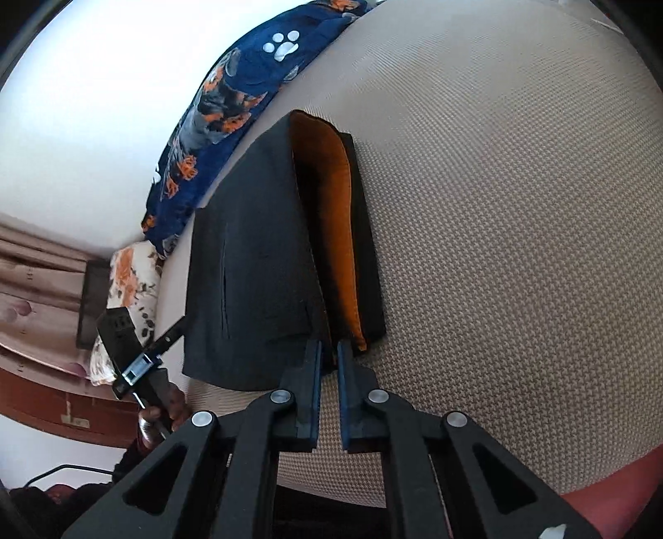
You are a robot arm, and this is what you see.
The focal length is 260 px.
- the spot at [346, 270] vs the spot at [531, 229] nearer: The spot at [531, 229]
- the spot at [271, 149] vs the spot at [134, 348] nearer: The spot at [271, 149]
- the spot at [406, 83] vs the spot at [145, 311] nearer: The spot at [406, 83]
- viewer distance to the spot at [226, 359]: 21.8 centimetres
